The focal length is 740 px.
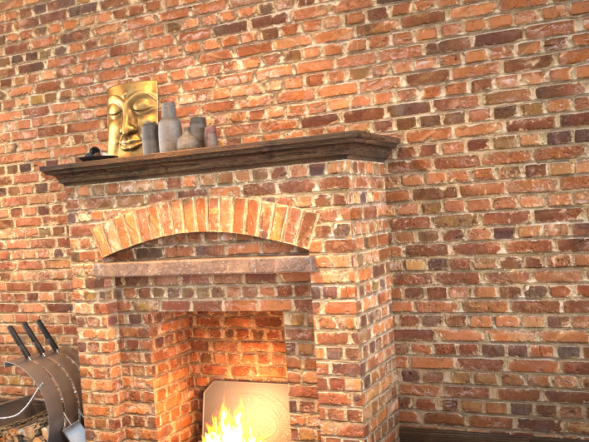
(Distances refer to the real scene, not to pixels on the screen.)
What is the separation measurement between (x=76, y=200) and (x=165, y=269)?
2.51 feet

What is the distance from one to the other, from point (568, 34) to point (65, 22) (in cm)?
324

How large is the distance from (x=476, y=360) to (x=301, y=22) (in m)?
2.12

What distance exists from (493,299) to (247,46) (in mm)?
2047

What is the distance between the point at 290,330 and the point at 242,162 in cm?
91

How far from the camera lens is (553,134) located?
3695 millimetres

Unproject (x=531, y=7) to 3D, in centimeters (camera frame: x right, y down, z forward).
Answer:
(118, -106, 372)

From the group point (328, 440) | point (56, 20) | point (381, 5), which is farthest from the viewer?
point (56, 20)

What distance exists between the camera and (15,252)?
210 inches

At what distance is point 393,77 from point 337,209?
89 centimetres

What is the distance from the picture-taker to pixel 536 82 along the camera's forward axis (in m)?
3.72

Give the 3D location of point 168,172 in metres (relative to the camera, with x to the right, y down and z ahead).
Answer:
(-0.69, -0.26, 4.04)

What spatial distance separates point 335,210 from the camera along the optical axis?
363 cm

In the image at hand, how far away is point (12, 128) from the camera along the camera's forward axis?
17.4 feet

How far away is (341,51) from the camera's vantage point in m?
4.17

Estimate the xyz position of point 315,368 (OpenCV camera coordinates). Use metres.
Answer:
(0.11, 0.77, 3.83)

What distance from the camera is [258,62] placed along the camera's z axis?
4.40 metres

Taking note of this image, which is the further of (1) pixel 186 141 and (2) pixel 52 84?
(2) pixel 52 84

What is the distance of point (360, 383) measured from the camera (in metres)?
3.61

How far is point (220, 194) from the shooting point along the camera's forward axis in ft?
12.9

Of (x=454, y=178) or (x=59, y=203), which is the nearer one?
(x=454, y=178)

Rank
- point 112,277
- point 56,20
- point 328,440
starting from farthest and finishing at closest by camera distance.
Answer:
1. point 56,20
2. point 112,277
3. point 328,440
